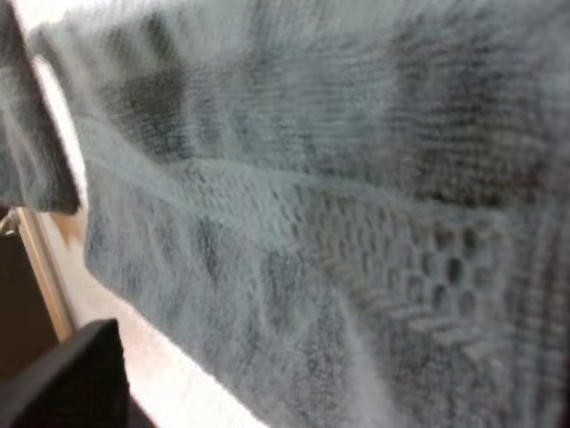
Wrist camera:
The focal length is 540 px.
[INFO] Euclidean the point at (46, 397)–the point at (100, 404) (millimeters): 14
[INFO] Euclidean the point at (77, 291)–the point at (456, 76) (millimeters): 570
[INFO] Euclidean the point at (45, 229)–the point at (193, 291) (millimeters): 436
